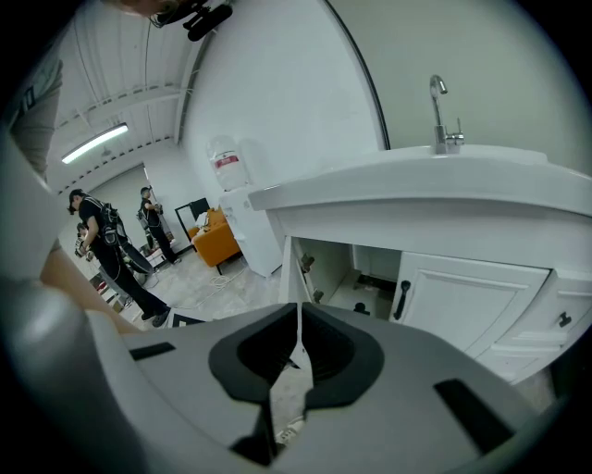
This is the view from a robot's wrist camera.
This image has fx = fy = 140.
> Compute the depth of the open cabinet located at <338, 273> in camera coordinates. In centimeters, please. Round it.
The z-distance from the camera to the open cabinet located at <338, 273> is 71 centimetres.
> Compute the depth of the spot at pixel <256, 265> in camera coordinates. In centimeters, please. Round it.
The z-distance from the camera to the spot at pixel <256, 265> is 133 centimetres.
> Compute the depth of the orange chair located at <215, 232> in camera coordinates. In centimeters, please. Round it.
The z-distance from the camera to the orange chair located at <215, 232> is 150 centimetres.
> Compute the depth of the spot at pixel <315, 127> in camera coordinates. In centimeters, please. Round it.
The z-distance from the camera to the spot at pixel <315, 127> is 62 centimetres.
> Compute the depth of the spot at pixel <173, 208> in camera coordinates. In centimeters, please. Round it.
The z-distance from the camera to the spot at pixel <173, 208> is 277 centimetres.
